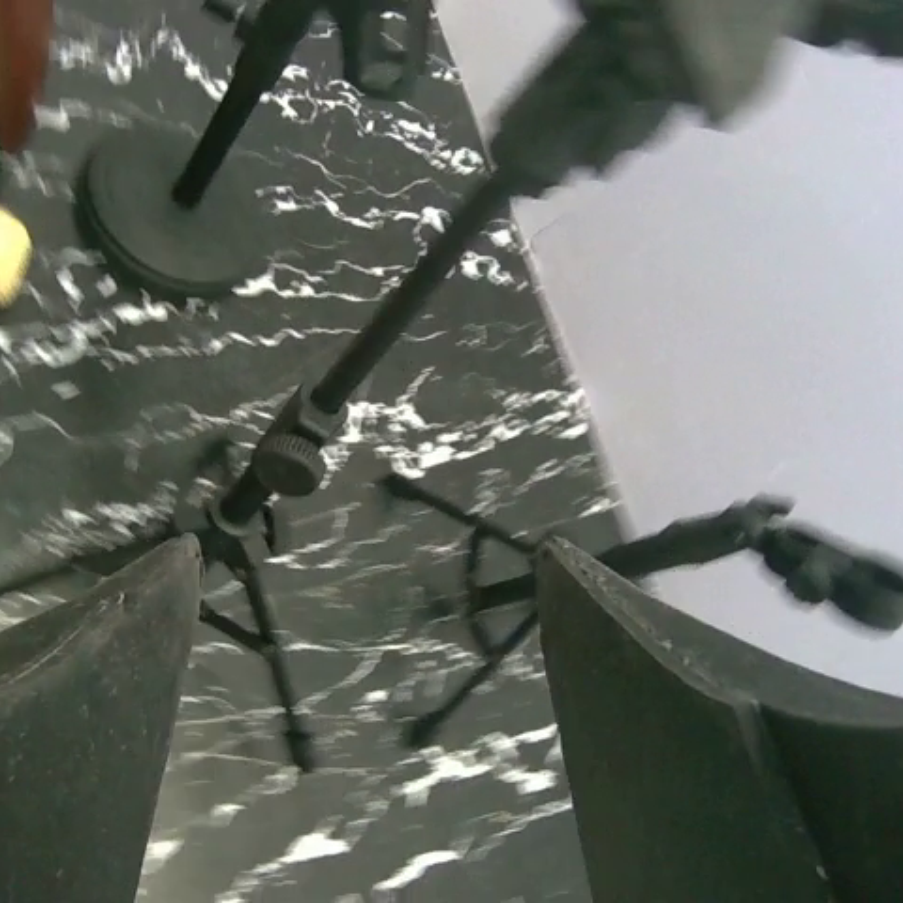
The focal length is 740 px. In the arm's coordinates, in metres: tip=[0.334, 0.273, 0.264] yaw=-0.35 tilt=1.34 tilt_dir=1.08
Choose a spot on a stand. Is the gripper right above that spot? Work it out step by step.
Stand: at (875, 591)
Where the gripper would land: (90, 694)
Error right in the image ≈ 0.242 m
Error up in the image ≈ 0.030 m
Image right, in the arm's axes = (cos(yaw), sin(yaw)) = (cos(-0.35), sin(-0.35)) = (0.939, -0.343)
Image up, in the arm's axes = (-sin(yaw), cos(yaw)) = (0.343, 0.939)
Move = error right × image right + error up × image up = 0.242 × (0.939, -0.343) + 0.030 × (0.343, 0.939) = (0.238, -0.055) m
Target = tip + move = (0.334, 0.273) + (0.238, -0.055) = (0.572, 0.218) m
Length of the move = √(0.238² + (-0.055)²) = 0.244 m
Lined up (within 0.02 m)? 0.244 ≥ 0.02, so no
